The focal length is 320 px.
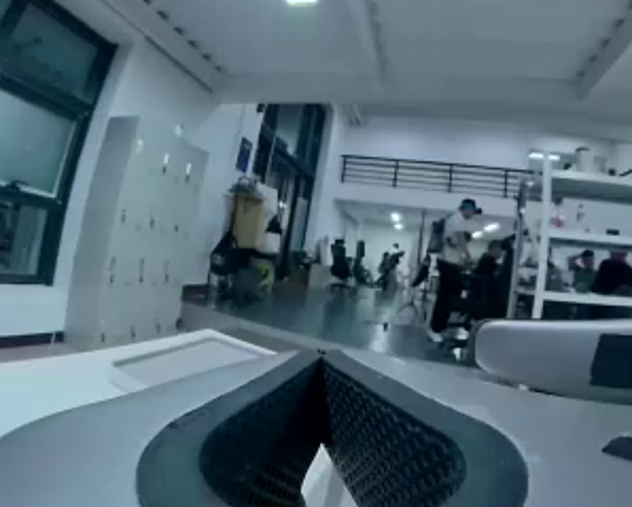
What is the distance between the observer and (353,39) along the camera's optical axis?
2.314m

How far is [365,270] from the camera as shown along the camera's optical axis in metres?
5.658

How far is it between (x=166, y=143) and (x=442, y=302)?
10.944 ft

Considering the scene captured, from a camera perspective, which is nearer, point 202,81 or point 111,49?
point 111,49

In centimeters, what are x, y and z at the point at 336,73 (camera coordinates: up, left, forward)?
(181.2, -20.9, 289.3)

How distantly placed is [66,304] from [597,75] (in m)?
4.662

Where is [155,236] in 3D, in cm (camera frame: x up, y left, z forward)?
(11.1, 131.6, 248.0)

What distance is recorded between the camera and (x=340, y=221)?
5.758m

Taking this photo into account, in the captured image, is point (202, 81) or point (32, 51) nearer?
point (32, 51)

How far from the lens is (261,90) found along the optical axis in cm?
315.1

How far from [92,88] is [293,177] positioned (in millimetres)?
3486

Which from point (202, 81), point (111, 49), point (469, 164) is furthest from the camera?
point (469, 164)

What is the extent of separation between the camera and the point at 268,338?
305.9 cm

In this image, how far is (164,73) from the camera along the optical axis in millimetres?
2628

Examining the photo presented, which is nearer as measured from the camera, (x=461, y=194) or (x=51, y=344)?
(x=51, y=344)

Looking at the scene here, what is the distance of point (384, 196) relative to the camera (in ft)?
18.027

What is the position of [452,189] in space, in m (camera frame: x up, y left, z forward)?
(1.100, -2.482, 5.448)

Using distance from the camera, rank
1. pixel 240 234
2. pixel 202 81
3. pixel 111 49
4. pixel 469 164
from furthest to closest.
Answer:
1. pixel 469 164
2. pixel 240 234
3. pixel 202 81
4. pixel 111 49

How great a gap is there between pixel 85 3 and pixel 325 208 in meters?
4.470

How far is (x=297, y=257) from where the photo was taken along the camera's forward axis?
5488 mm

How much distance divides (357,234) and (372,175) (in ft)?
3.632

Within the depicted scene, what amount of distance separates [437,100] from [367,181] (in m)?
2.957

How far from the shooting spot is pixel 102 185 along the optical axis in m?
2.124
